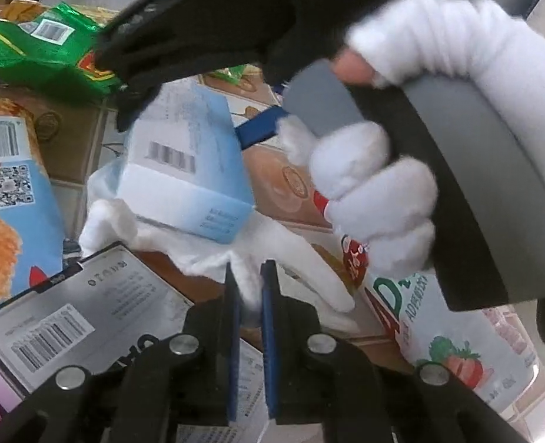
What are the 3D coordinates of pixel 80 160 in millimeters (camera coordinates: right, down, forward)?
(-122, -37, 206)

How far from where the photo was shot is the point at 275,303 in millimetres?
107

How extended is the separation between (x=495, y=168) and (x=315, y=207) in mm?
206

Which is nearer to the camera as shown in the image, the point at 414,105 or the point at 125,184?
the point at 414,105

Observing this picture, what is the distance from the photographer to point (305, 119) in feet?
0.48

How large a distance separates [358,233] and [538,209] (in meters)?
0.06

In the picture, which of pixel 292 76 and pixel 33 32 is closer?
pixel 292 76

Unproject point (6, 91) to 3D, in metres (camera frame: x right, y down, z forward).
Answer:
(-0.203, -0.096, 0.210)

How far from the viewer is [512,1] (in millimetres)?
1332

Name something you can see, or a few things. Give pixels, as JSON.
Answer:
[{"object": "grey box", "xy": [79, 322]}]

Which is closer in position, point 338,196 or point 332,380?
point 332,380

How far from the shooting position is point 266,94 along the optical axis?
0.43 metres

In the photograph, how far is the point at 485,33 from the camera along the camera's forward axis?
0.09 m

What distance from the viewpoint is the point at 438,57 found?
0.313 feet

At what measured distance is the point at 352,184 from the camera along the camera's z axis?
0.12 meters

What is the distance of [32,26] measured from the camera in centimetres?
25.9

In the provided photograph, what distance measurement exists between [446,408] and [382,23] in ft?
0.35

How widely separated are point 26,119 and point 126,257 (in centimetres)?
10.1
